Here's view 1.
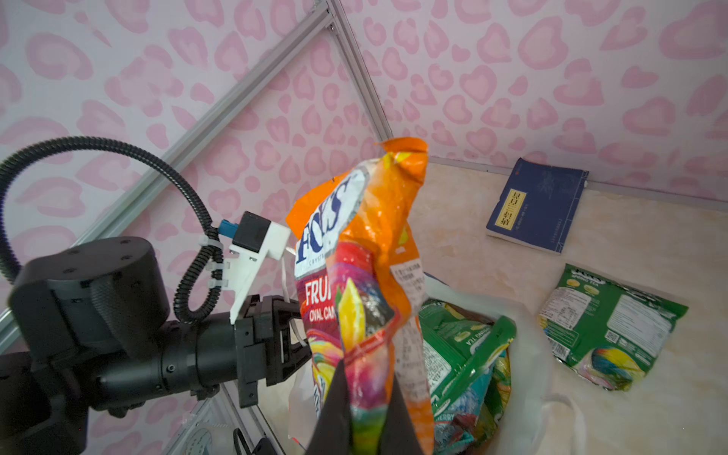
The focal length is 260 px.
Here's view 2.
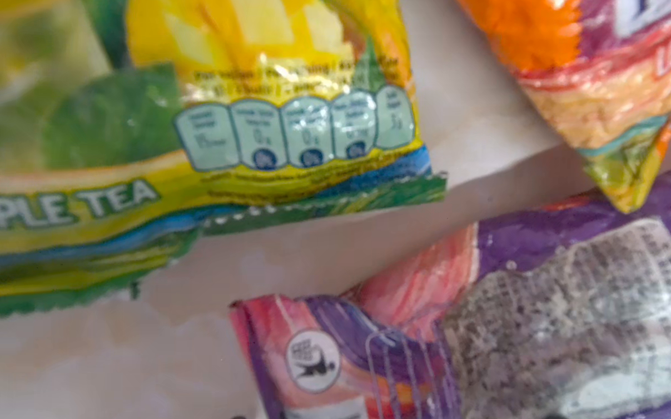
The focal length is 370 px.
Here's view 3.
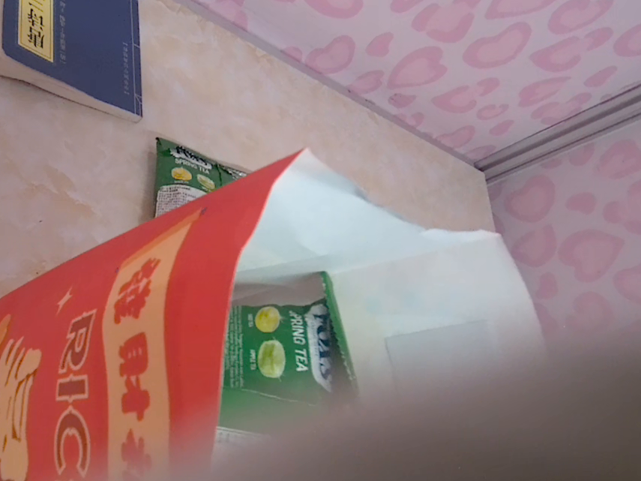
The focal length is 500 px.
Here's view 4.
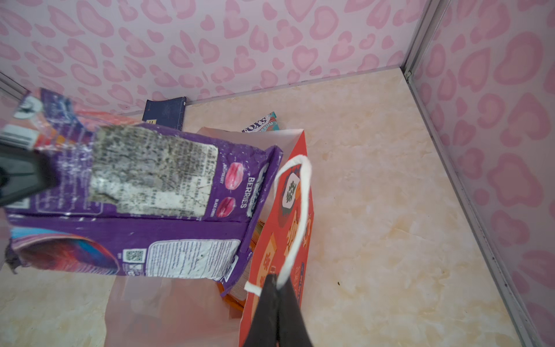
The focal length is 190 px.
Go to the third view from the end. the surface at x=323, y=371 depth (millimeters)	73
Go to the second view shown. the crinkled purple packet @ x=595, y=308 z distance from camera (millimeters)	72
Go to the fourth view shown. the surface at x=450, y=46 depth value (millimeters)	437
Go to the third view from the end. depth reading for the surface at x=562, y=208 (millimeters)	87
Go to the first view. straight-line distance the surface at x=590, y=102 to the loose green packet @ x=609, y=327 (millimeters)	332
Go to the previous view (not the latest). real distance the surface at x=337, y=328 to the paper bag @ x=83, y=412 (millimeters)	121
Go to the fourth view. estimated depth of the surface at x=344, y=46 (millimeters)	529
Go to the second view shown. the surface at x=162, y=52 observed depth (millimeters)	59
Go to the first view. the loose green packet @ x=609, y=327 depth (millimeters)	352
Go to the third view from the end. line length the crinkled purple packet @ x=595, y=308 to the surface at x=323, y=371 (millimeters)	59
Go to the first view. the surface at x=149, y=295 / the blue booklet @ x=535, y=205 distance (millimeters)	605
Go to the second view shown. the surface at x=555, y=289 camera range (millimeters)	75
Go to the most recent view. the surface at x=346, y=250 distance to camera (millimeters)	380
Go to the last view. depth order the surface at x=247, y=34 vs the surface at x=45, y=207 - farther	surface at x=247, y=34
